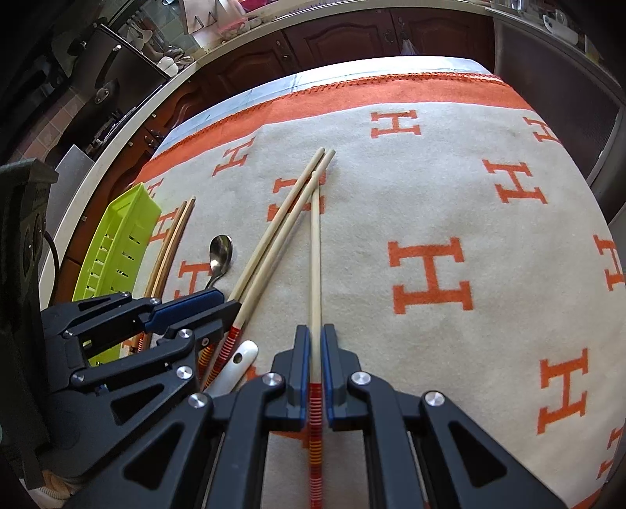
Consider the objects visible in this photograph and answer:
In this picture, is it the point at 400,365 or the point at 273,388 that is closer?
the point at 273,388

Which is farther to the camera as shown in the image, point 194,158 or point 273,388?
point 194,158

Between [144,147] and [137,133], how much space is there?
0.165 ft

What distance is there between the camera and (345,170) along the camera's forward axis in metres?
0.173

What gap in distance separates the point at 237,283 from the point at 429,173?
15.5 cm

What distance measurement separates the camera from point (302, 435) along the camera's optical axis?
10.8cm

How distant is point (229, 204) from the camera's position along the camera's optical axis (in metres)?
0.202

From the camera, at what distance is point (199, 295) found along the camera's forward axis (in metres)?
0.143

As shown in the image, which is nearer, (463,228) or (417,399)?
(417,399)

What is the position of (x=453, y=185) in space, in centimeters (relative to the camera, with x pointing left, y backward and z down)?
(-9.7, -13.9, -5.9)

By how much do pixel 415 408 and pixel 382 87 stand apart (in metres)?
0.307

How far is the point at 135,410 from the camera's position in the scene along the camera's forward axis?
0.204 ft

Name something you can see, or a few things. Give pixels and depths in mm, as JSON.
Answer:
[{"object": "orange-and-cream cloth", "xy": [430, 196], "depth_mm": 141}, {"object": "white ceramic spoon", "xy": [234, 370], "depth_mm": 131}]

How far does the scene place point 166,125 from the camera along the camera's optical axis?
20.73 inches

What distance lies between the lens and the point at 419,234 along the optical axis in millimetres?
134

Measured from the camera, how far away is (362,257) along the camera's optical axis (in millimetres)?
140

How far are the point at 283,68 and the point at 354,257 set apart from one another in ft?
2.867

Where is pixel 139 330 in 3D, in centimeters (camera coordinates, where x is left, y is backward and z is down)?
(10.8, -11.6, 3.7)
